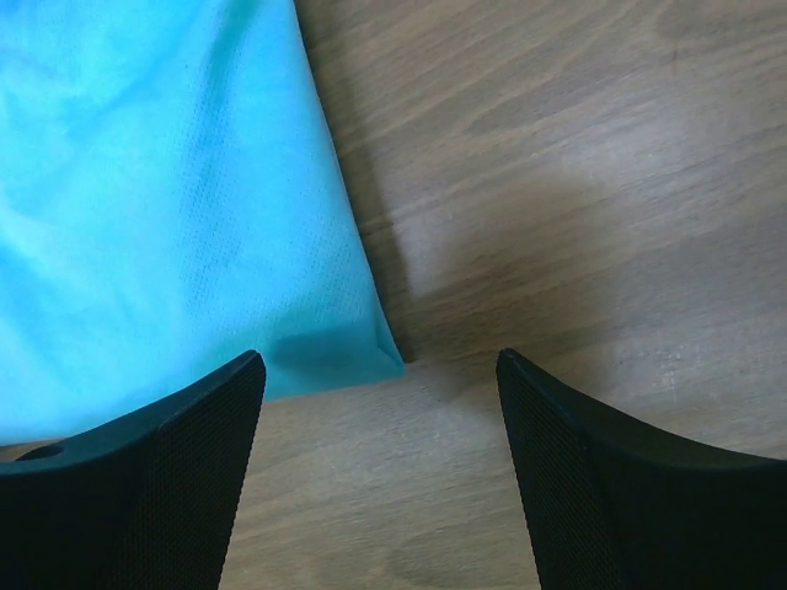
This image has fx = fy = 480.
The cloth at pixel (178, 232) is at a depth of 15.9 cm.
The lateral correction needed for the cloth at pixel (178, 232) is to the left.
